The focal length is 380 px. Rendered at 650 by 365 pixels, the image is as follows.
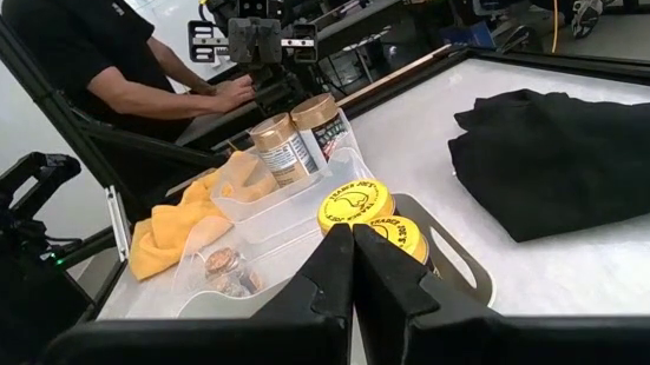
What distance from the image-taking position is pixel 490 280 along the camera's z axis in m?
0.187

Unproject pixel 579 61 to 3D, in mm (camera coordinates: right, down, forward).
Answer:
(328, -156, 493)

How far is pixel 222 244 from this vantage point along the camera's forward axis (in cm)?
54.2

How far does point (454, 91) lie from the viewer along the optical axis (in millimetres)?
631

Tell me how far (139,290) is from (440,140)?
466mm

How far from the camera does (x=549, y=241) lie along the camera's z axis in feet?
0.958

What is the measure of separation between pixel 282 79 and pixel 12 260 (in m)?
0.660

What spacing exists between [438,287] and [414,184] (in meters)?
0.386

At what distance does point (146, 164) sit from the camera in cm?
85.1

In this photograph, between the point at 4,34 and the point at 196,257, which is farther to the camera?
the point at 4,34

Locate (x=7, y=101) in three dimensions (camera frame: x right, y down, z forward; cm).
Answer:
(-199.0, -50.6, 233.3)

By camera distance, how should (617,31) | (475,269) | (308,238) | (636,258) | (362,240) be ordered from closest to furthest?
(362,240), (475,269), (636,258), (308,238), (617,31)

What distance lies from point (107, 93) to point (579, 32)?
307.0 cm

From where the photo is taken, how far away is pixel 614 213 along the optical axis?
0.270 m

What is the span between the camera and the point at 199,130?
108.3 centimetres

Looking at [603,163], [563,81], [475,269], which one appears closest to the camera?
[475,269]

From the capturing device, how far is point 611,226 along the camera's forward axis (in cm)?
27.8

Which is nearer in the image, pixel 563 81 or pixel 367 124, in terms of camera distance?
pixel 563 81

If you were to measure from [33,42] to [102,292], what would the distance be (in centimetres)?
54.4

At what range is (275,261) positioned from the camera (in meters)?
0.439

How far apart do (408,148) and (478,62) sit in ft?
0.938

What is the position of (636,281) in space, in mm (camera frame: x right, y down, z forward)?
(192, 61, 239)

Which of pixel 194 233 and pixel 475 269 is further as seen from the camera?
pixel 194 233
